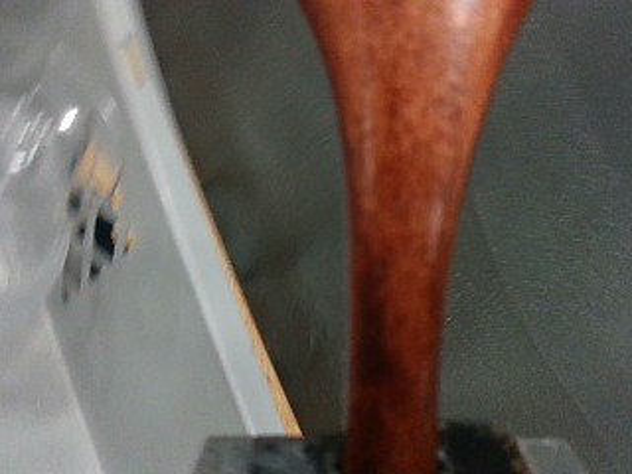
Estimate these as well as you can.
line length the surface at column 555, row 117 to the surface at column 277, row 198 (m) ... 0.193
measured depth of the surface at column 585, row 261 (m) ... 0.280
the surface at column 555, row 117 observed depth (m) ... 0.277
